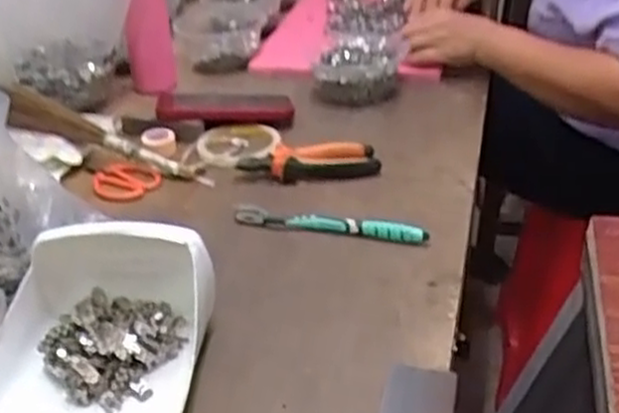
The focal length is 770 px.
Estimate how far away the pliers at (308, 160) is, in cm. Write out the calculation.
Edges: (234, 167), (380, 161)
Physical size parallel to the image plane ≈ 15.9 cm
Size in pixels = √((380 − 234)² + (167 − 161)²) = 146 px
Distance = focal length × physical size ÷ size in pixels = 770 × 15.9 ÷ 146 = 83.9 cm
